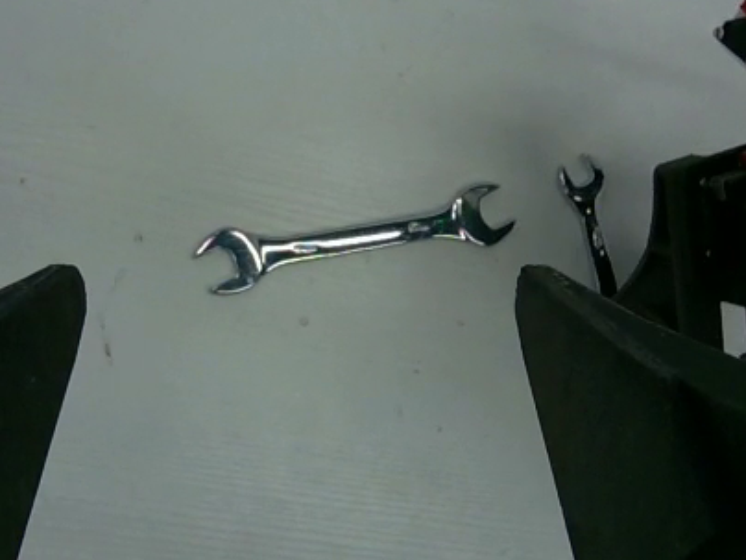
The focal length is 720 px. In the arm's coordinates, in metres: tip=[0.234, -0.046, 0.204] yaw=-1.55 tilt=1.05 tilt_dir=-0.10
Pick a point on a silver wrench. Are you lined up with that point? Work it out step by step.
Silver wrench: pixel (257, 255)
Spot straight below the gripper: (223, 299)
Gap right in the image ~ 0.016 m
Gap up in the image ~ 0.022 m
Image right, in the arm's axes = (cos(yaw), sin(yaw)) = (cos(-1.55), sin(-1.55)) = (0.021, -1.000)
Image up, in the arm's axes = (-sin(yaw), cos(yaw)) = (1.000, 0.021)
Move = gap right * image right + gap up * image up = 0.016 * (0.021, -1.000) + 0.022 * (1.000, 0.021) = (0.022, -0.016) m
New position = tip + move = (0.234, -0.046) + (0.022, -0.016) = (0.256, -0.062) m
Distance to move = sqrt(0.022**2 + (-0.016)**2) = 0.027 m
Lined up (within 0.02 m)? 0.027 >= 0.02, so no
